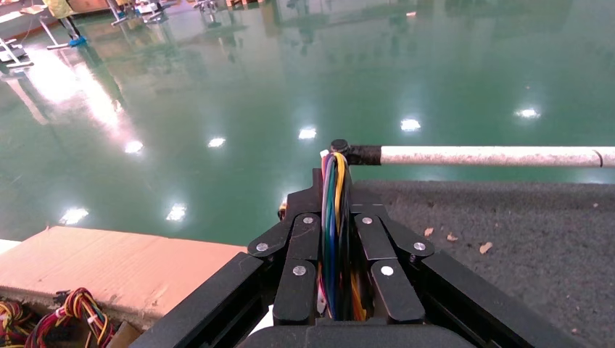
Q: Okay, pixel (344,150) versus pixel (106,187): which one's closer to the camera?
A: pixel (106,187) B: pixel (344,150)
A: B: pixel (344,150)
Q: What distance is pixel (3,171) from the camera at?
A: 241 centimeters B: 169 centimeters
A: A: 241 centimeters
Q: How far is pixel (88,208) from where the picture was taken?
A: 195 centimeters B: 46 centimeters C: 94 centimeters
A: A: 195 centimeters
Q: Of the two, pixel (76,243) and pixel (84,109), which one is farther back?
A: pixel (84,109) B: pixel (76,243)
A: A: pixel (84,109)
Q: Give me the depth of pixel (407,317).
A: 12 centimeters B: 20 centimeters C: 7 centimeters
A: C: 7 centimeters
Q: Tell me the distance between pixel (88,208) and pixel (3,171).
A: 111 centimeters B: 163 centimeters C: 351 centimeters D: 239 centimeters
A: A: 111 centimeters
